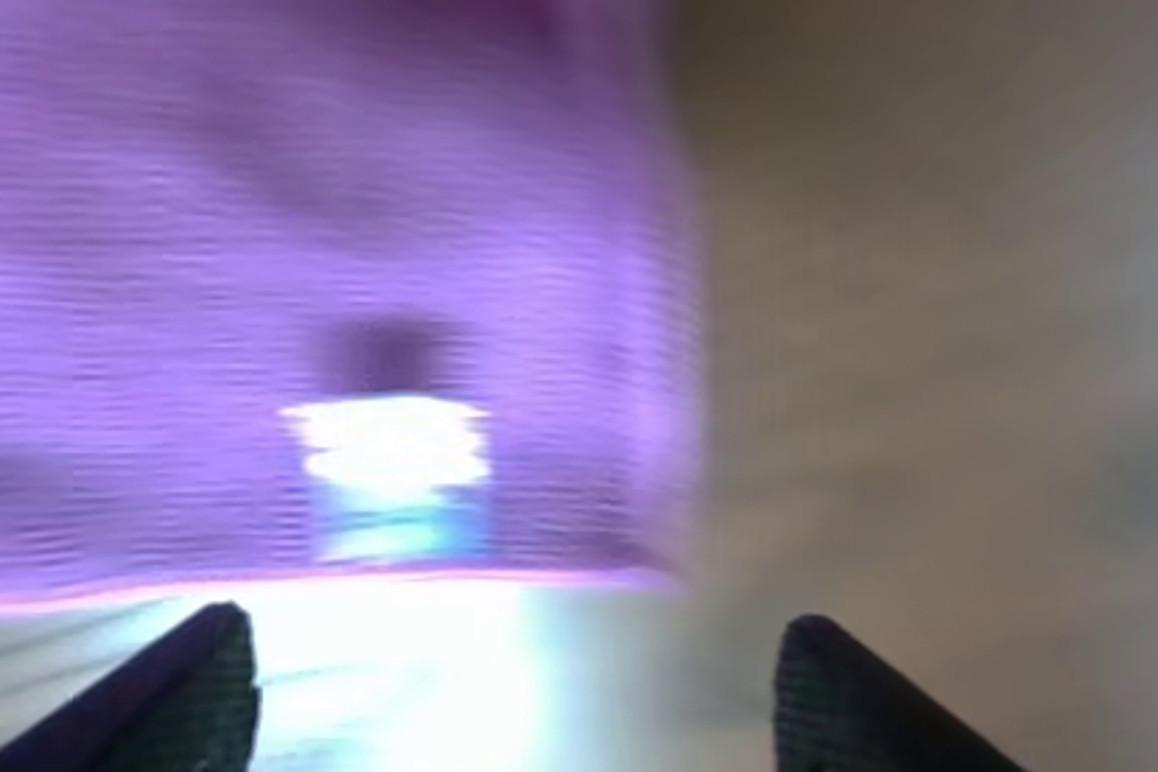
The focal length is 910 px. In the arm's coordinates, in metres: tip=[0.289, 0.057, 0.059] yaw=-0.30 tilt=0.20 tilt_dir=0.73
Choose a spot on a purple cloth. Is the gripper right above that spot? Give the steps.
Purple cloth: at (93, 118)
Going straight down, the gripper lands at: (471, 444)
Offset right in the picture ≈ -0.059 m
Offset up in the picture ≈ 0.057 m
Picture right, in the arm's axes = (cos(yaw), sin(yaw)) = (cos(-0.30), sin(-0.30)) = (0.955, -0.296)
Picture up, in the arm's axes = (-sin(yaw), cos(yaw)) = (0.296, 0.955)
Move = offset right · picture right + offset up · picture up = -0.059 · (0.955, -0.296) + 0.057 · (0.296, 0.955) = (-0.039, 0.072) m
Goal = tip + move = (0.289, 0.057) + (-0.039, 0.072) = (0.250, 0.129) m
Length of the move = √((-0.039)² + 0.072²) = 0.082 m
Lined up (within 0.02 m)? 0.082 ≥ 0.02, so no
